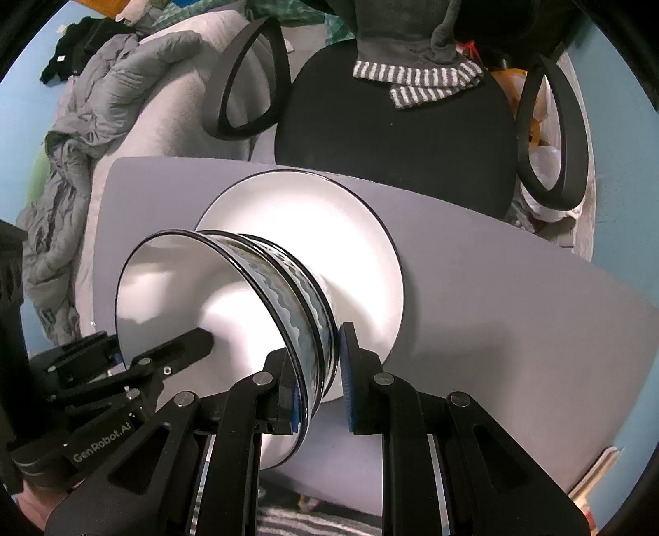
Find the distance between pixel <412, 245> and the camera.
~7.3 inches
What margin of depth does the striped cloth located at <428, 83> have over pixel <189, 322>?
~7.8 inches
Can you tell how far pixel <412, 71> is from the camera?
~13.6 inches
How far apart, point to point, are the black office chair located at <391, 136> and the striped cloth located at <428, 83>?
~5.4 inches
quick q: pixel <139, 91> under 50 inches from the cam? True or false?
True
